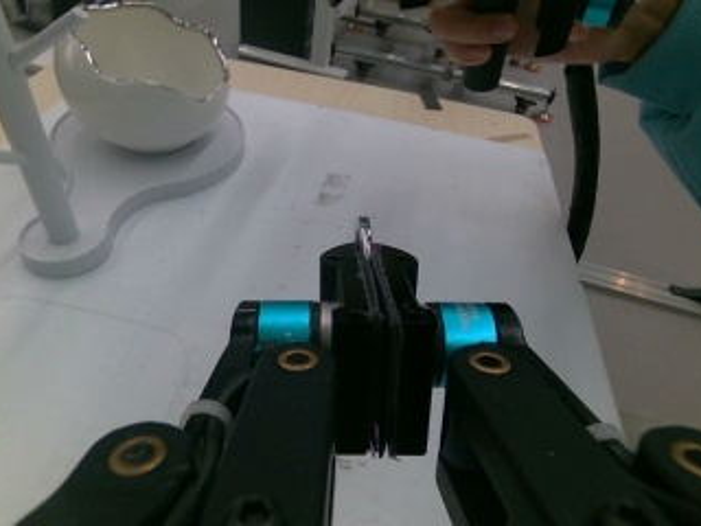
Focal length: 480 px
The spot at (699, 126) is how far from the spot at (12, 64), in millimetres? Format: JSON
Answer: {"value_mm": 409}
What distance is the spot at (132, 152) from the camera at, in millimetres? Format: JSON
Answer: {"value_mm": 389}
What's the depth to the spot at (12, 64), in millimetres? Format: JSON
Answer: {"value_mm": 224}
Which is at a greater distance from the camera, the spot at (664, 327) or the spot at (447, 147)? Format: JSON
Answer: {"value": "spot at (664, 327)"}
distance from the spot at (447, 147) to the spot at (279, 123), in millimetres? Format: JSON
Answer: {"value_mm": 184}
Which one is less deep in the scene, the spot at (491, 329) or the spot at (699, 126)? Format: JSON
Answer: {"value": "spot at (491, 329)"}
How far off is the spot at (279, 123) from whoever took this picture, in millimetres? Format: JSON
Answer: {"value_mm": 494}
